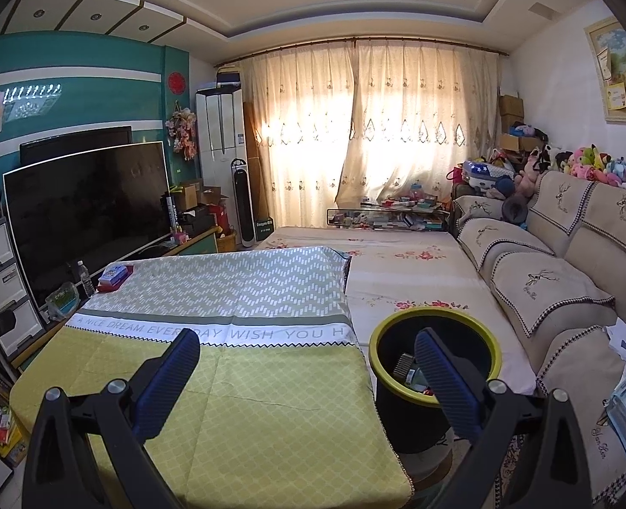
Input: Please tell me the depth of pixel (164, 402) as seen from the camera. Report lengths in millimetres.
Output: 70
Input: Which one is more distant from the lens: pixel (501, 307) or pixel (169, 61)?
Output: pixel (169, 61)
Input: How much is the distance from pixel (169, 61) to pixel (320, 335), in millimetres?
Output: 3006
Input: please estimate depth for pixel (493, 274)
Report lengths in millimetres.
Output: 1246
